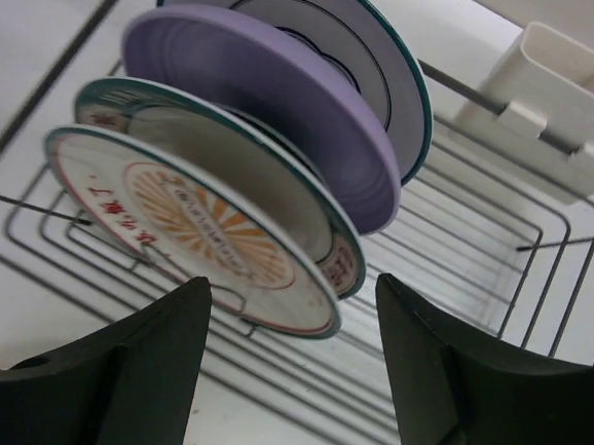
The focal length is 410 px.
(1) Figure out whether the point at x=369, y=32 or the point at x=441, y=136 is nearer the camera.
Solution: The point at x=369, y=32
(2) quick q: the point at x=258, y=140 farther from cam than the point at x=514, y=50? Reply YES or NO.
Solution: NO
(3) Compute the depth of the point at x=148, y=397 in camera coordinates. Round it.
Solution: Approximately 4 inches
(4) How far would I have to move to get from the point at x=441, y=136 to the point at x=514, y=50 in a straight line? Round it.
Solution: Approximately 5 inches
